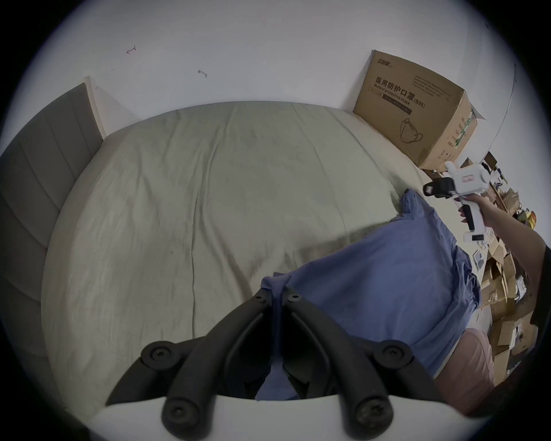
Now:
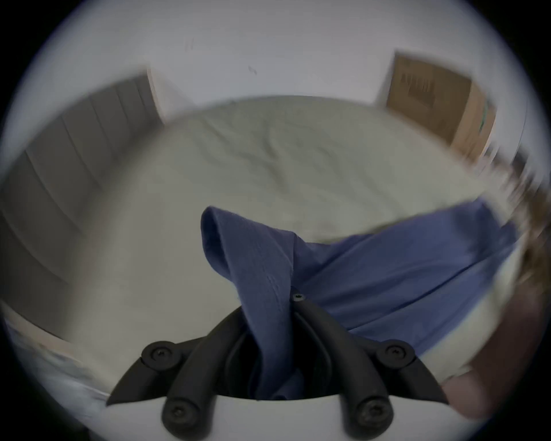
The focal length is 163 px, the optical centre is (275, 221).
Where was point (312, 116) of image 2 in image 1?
[261, 136]
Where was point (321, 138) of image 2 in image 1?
[267, 187]
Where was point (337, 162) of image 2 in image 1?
[282, 240]
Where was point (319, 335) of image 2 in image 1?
on the gripper
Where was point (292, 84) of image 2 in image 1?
[247, 84]
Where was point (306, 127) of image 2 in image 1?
[250, 161]
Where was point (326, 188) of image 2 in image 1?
hidden
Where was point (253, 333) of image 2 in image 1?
on the gripper
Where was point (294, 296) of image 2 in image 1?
on the gripper
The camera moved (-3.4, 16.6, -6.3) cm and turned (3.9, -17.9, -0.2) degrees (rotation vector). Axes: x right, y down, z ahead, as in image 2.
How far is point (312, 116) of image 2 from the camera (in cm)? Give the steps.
Same point in image 1: (261, 136)
Lens distortion: too large to triangulate
Depth ≈ 50.5 cm
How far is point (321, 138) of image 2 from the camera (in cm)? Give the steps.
Same point in image 1: (267, 187)
Lens distortion: too large to triangulate
Depth ≈ 37.3 cm
